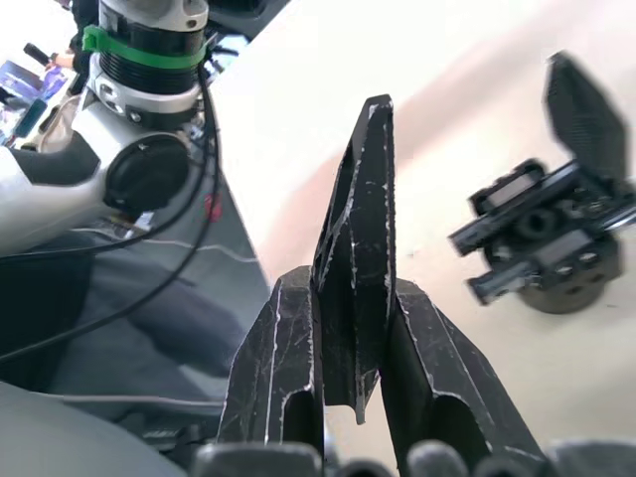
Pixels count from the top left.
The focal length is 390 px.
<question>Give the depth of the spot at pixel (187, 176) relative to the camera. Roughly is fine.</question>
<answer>29 centimeters</answer>
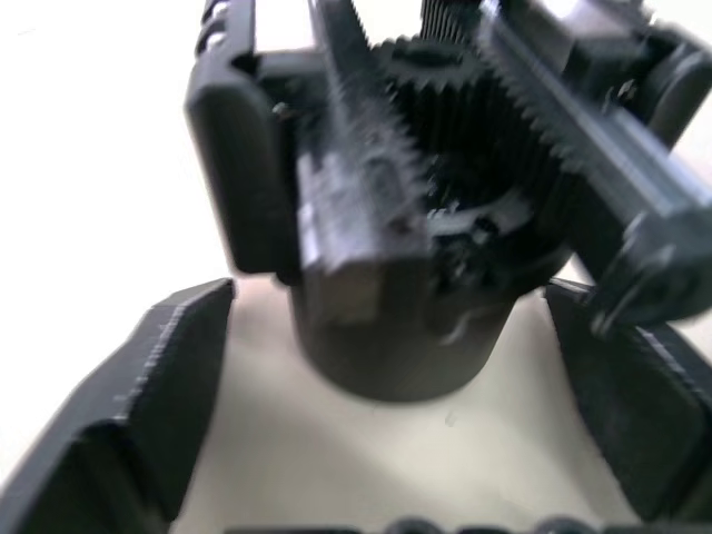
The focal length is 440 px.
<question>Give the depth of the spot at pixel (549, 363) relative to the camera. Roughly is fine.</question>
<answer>10 centimeters</answer>
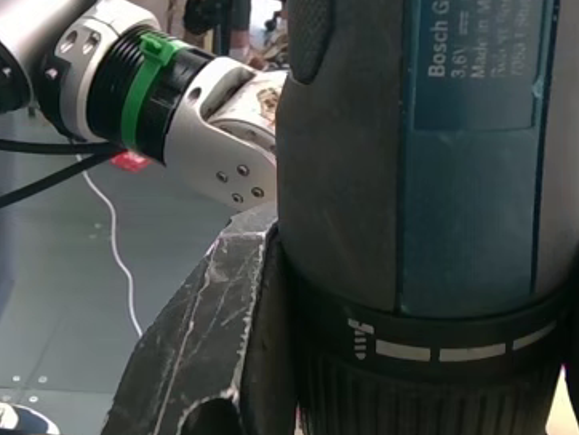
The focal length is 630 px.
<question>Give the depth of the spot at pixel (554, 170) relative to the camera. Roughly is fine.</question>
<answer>6 centimeters</answer>
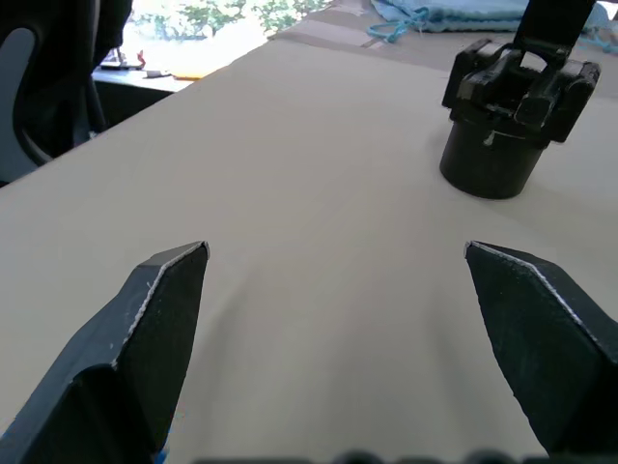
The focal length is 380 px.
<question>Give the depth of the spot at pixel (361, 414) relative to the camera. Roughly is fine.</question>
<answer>11 centimeters</answer>
